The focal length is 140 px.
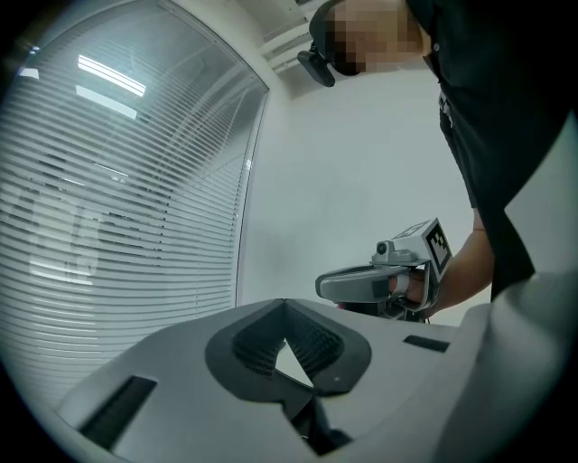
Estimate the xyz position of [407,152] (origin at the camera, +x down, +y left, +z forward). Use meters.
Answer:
(-0.429, -0.642, 0.542)

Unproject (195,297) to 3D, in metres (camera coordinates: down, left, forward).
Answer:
(0.239, 0.341, 0.407)

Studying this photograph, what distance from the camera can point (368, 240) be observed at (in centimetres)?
51.8

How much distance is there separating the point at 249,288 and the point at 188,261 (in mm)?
288

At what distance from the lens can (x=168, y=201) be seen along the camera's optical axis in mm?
351

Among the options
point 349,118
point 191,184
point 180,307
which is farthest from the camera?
point 349,118

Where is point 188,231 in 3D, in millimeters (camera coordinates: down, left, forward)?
(0, 353, 410)

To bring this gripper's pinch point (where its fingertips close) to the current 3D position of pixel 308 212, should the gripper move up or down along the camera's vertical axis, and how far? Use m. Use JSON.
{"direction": "up", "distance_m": 0.132}

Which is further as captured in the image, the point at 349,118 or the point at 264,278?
the point at 349,118

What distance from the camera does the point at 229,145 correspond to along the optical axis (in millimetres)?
559

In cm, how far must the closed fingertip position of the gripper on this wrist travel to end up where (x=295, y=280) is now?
44.2

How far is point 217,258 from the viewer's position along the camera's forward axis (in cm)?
50.2

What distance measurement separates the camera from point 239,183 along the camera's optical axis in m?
0.611

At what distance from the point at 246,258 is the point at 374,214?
1.994 ft

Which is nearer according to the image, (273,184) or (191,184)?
(191,184)

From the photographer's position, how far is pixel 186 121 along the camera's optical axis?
36.9 centimetres

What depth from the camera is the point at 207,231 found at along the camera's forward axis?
1.551 ft

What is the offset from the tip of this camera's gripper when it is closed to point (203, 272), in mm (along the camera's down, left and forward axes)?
(102, 329, 338)

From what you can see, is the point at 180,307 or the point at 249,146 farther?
the point at 249,146

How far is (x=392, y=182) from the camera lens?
556 millimetres

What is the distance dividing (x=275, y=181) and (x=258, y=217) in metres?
0.229

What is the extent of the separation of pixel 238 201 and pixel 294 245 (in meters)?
0.326

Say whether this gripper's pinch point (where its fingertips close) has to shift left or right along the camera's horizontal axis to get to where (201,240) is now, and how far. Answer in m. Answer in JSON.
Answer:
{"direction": "left", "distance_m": 0.333}

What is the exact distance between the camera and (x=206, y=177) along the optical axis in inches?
18.52

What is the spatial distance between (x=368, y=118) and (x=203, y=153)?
3.300ft

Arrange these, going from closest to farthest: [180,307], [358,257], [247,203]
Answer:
1. [180,307]
2. [358,257]
3. [247,203]

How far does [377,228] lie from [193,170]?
0.773 metres
